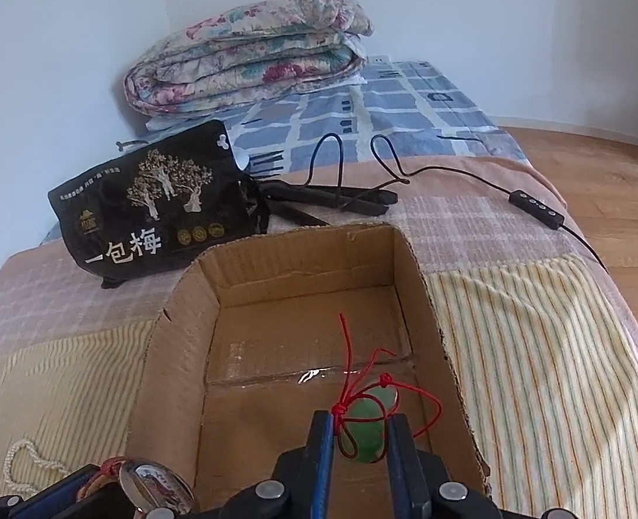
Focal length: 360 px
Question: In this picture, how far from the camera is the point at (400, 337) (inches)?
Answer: 9.8 inches.

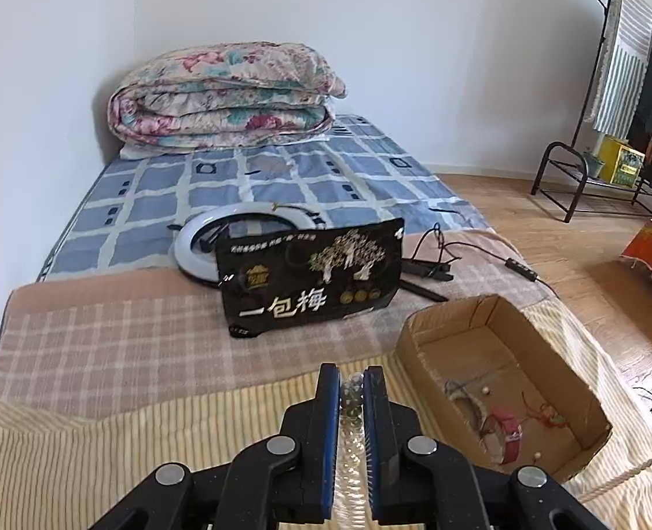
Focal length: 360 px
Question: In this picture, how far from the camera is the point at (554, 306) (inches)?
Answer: 20.9 inches.

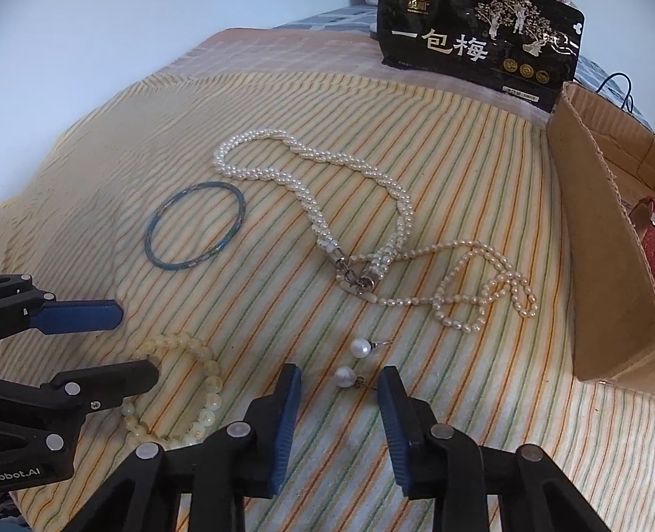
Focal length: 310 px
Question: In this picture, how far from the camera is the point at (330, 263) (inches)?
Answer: 6.0 inches.

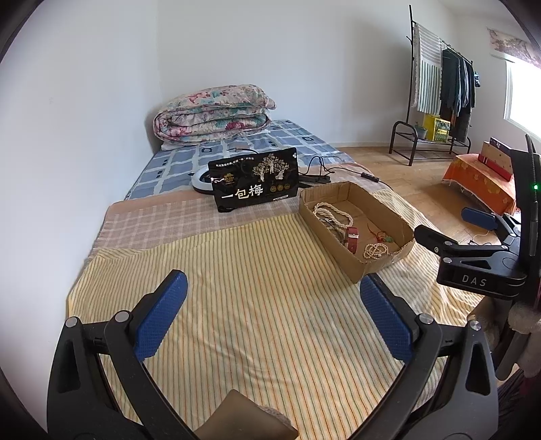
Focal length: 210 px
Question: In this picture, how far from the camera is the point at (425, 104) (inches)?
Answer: 56.7 inches.

